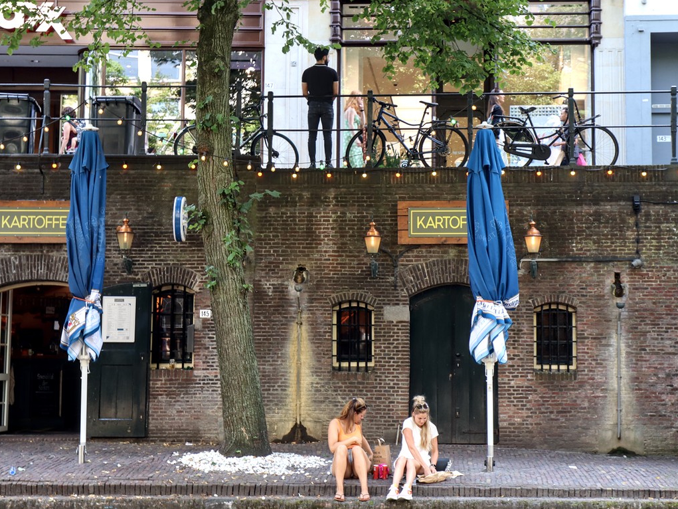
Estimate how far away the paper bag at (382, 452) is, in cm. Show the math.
Endpoints: (377, 439), (391, 470)
Real size: about 44.4 cm
Size in pixels = sqrt((391 - 377)^2 + (470 - 439)^2) = 34 px
Focal length: about 930 px
Distance = focal length * real size / size in pixels = 930 * 44.4 / 34 = 1214.5 cm
